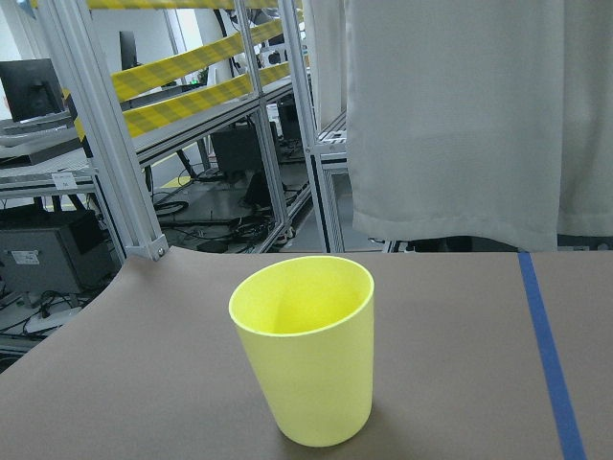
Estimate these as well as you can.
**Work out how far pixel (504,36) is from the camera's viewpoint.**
about 80.3 cm

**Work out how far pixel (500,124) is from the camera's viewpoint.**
about 86.8 cm

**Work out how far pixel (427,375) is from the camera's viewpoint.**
about 29.1 cm

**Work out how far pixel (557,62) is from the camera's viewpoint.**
about 76.5 cm

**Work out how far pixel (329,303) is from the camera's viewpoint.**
about 28.1 cm

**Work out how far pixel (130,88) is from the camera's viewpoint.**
about 141.2 cm

